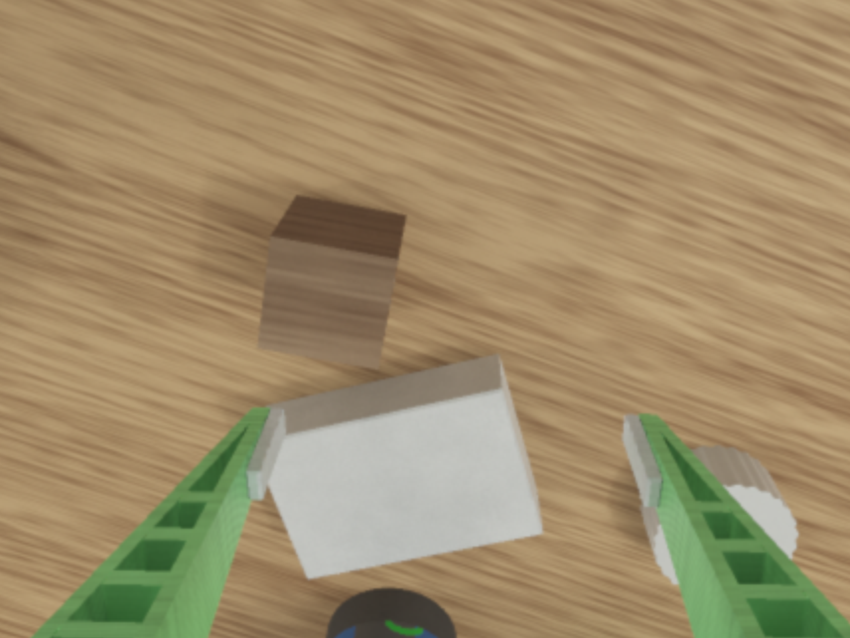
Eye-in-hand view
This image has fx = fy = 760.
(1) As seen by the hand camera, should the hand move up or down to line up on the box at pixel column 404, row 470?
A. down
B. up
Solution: A.
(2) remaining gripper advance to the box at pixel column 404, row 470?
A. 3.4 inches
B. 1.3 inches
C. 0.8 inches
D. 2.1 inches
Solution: A.
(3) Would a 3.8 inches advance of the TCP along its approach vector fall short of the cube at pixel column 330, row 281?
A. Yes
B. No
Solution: B.
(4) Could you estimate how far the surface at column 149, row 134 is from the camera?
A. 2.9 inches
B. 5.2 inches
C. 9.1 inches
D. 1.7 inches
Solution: C.
